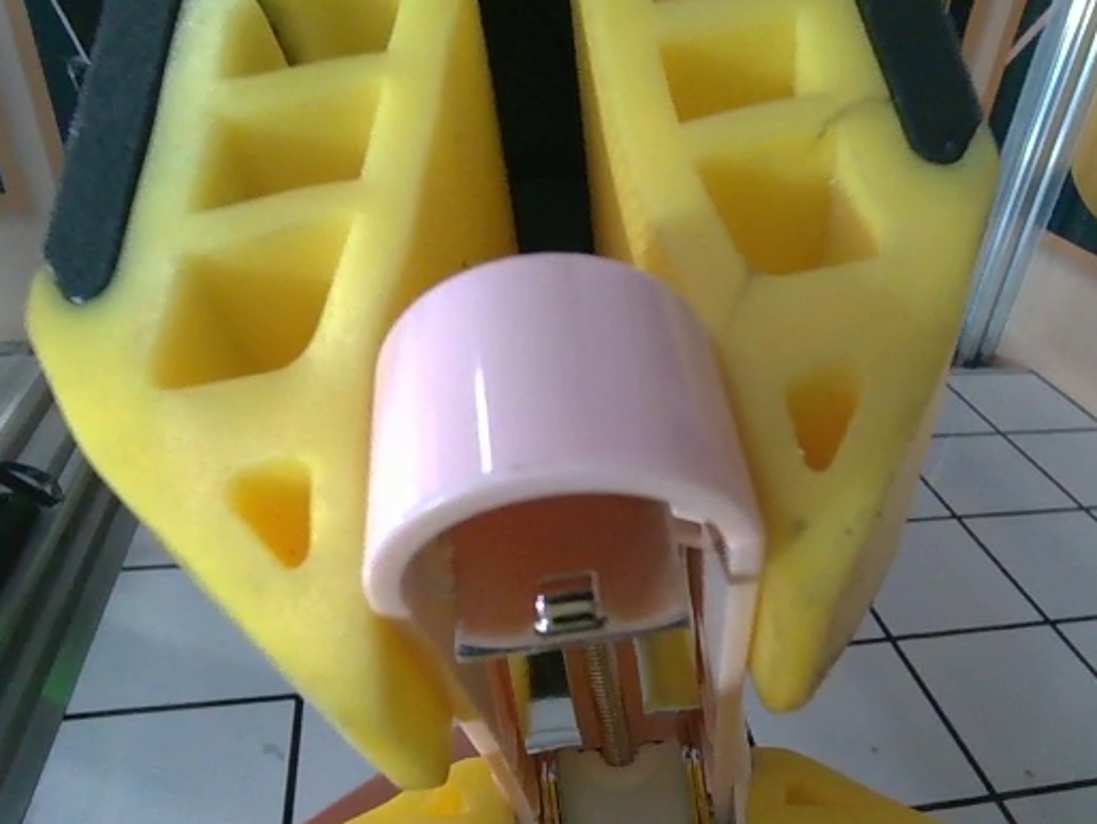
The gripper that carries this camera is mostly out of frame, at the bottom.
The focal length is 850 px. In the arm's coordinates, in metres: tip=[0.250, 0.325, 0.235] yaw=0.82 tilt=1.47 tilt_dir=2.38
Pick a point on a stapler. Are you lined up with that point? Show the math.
Stapler: pixel (496, 323)
Where the gripper would land if lowered vertically: (626, 813)
Gap right in the image ≈ -0.015 m
Gap up in the image ≈ -0.017 m, ignoring height (the point only appears above the landing spot because of the viewpoint)
Image right, in the arm's axes = (cos(yaw), sin(yaw)) = (cos(0.82), sin(0.82)) = (0.682, 0.731)
Image up, in the arm's axes = (-sin(yaw), cos(yaw)) = (-0.731, 0.682)
Move = gap right · image right + gap up · image up = -0.015 · (0.682, 0.731) + (-0.017) · (-0.731, 0.682) = (0.002, -0.023) m
Goal = tip + move = (0.250, 0.325) + (0.002, -0.023) = (0.252, 0.302) m
Distance to move = √(0.002² + (-0.023)²) = 0.023 m
Lined up (within 0.02 m)? 0.023 ≥ 0.02, so no
